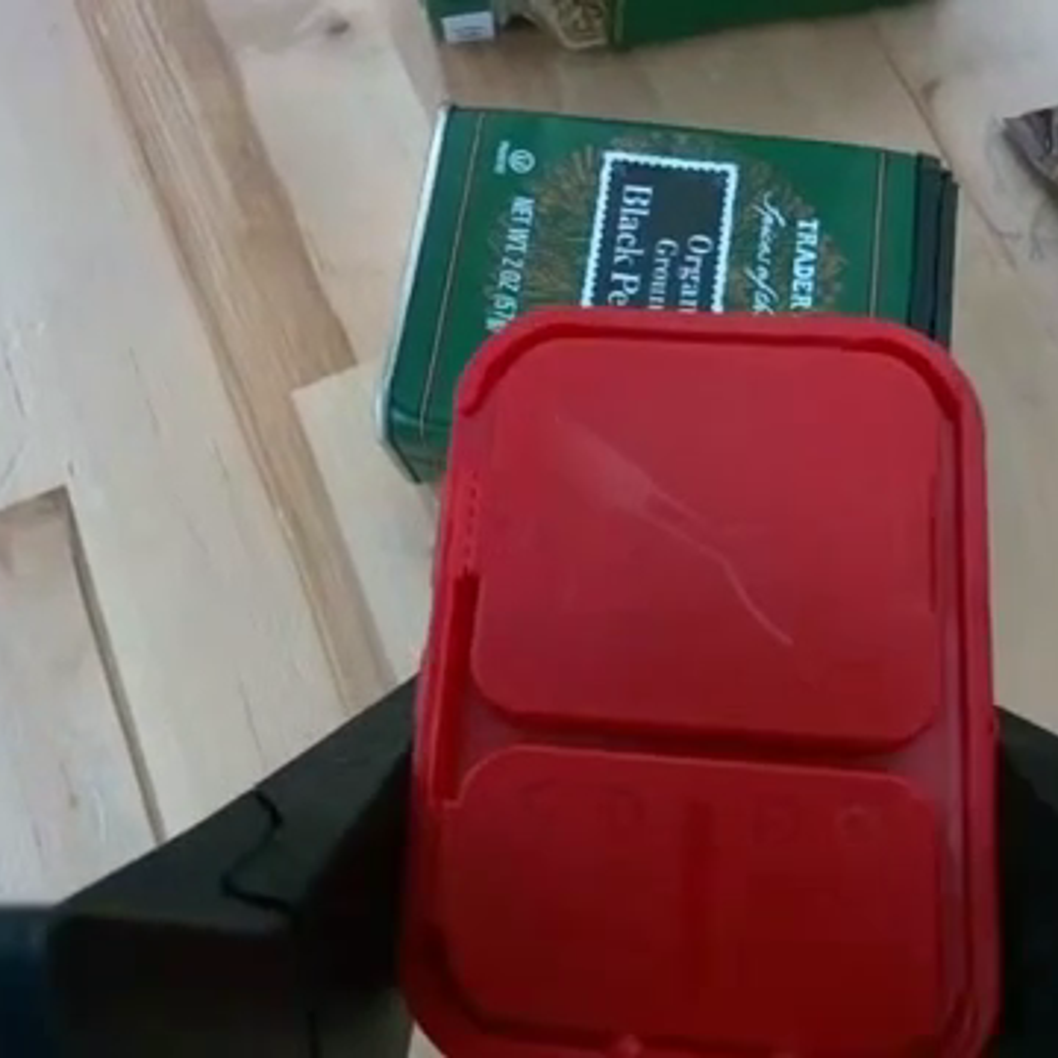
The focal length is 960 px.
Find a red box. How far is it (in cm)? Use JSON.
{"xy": [706, 839], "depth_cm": 7.2}
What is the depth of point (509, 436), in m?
0.083
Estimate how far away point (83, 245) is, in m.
0.185
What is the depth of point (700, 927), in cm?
7.0
